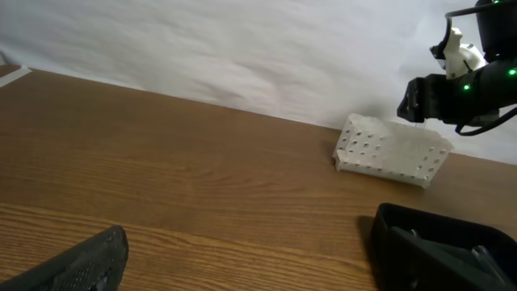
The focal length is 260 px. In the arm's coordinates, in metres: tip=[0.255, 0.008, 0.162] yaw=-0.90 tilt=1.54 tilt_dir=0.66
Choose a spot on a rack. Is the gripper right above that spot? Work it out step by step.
Rack: pixel (389, 149)
Going straight down, the gripper lands: below the picture
Error right in the picture ≈ 0.245 m
Error up in the picture ≈ 0.347 m
Picture right, in the arm's axes = (cos(yaw), sin(yaw)) = (cos(-0.90), sin(-0.90)) = (0.622, -0.783)
Picture up, in the arm's axes = (-sin(yaw), cos(yaw)) = (0.783, 0.622)
Move = error right · picture right + error up · picture up = 0.245 · (0.622, -0.783) + 0.347 · (0.783, 0.622) = (0.424, 0.024) m
New position = tip + move = (0.255, 0.008) + (0.424, 0.024) = (0.679, 0.032) m
Length of the move = √(0.424² + 0.024²) = 0.425 m
Lined up (within 0.02 m)? 0.425 ≥ 0.02, so no
